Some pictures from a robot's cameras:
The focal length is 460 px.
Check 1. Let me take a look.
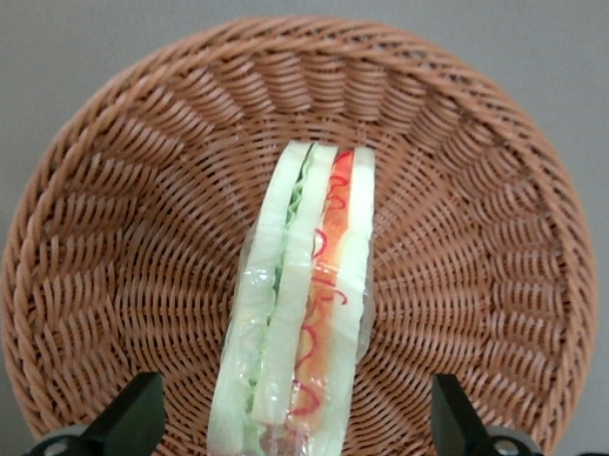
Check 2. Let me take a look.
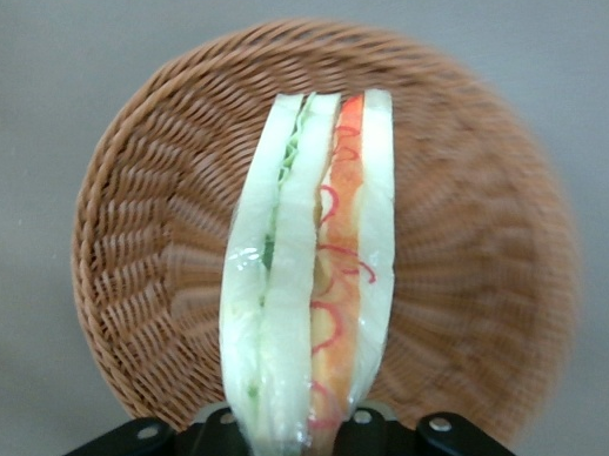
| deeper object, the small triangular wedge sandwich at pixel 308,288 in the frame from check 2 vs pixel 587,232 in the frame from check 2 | Pixel 587,232 in the frame from check 2 |
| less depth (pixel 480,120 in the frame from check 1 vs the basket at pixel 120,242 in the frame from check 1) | Pixel 480,120 in the frame from check 1 |
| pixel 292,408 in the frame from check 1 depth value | 155 millimetres |
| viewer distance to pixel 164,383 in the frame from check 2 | 313 millimetres |
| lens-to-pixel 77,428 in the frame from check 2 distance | 379 millimetres |
